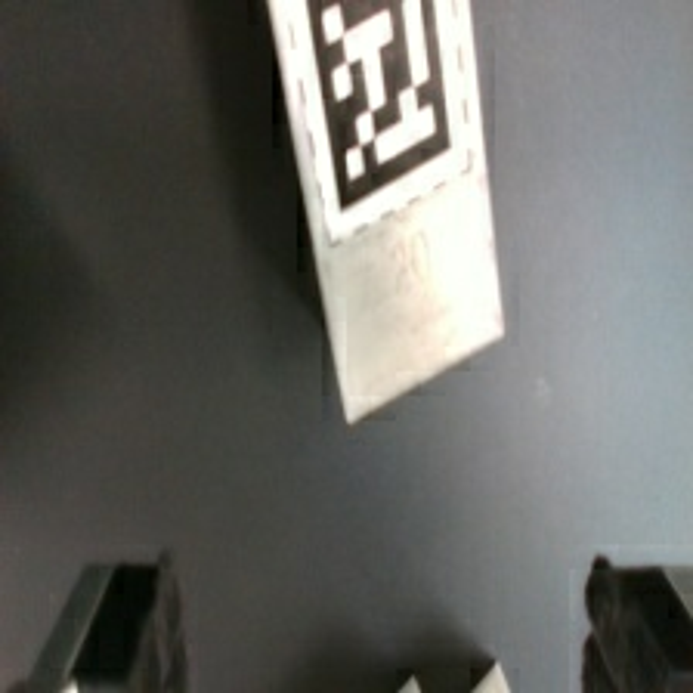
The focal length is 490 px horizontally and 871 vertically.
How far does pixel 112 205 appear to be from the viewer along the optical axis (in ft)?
0.34

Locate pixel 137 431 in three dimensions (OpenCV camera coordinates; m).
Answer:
(-0.049, 0.012, 0.113)

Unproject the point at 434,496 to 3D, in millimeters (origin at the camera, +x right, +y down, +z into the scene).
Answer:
(22, 23, 129)

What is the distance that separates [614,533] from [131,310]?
133 millimetres

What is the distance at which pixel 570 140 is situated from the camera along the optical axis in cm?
11.8

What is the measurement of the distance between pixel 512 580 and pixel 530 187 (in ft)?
0.20

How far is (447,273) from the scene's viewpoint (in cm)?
8.6

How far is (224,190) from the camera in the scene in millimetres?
107

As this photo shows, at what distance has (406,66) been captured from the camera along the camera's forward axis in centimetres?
7.8

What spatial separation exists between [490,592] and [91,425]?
0.10 meters

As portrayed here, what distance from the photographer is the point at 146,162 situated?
10.3cm

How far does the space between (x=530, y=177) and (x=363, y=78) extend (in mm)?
58

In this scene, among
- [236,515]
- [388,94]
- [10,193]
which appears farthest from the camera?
[236,515]

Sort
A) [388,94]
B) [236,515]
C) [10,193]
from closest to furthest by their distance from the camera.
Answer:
1. [388,94]
2. [10,193]
3. [236,515]

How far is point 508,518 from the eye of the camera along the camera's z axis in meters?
0.13

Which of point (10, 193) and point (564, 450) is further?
point (564, 450)

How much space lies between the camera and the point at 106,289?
0.11m

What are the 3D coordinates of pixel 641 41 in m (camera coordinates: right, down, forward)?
(0.069, -0.040, 0.117)

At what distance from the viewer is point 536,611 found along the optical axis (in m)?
0.14

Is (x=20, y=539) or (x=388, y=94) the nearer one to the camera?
(x=388, y=94)

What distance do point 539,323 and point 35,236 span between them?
0.383 feet

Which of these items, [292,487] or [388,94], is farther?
[292,487]

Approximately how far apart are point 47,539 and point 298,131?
85 mm
